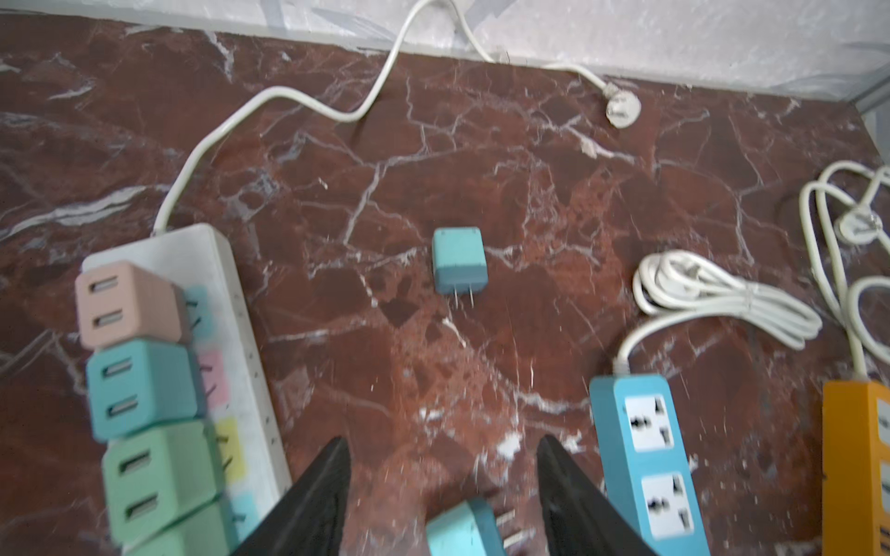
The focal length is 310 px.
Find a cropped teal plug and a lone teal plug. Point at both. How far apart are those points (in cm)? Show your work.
Cropped teal plug: at (453, 529), depth ≈ 19.8 cm
Lone teal plug: at (457, 261), depth ≈ 25.1 cm
Offset across the image ≈ 16.2 cm
Depth offset = 25.1 - 19.8 = 5.3 cm
Straight-line distance = √(offset across the image² + depth offset²) = √(16.2² + 5.3²) = 17.0 cm
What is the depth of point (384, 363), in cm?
24.5
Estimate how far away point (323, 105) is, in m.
0.285
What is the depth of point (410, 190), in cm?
29.4
